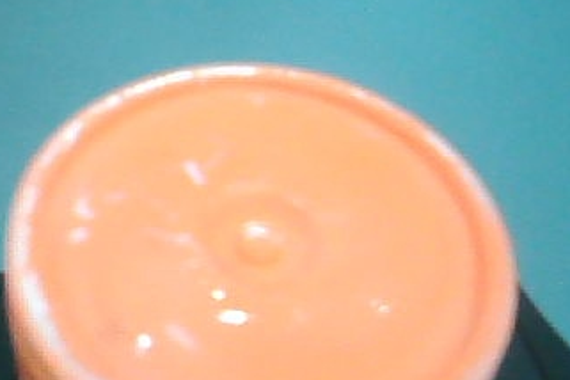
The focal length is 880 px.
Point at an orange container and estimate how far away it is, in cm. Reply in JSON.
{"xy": [261, 274], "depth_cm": 9.8}
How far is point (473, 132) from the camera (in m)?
1.474
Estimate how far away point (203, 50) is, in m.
1.525
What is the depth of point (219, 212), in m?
0.102
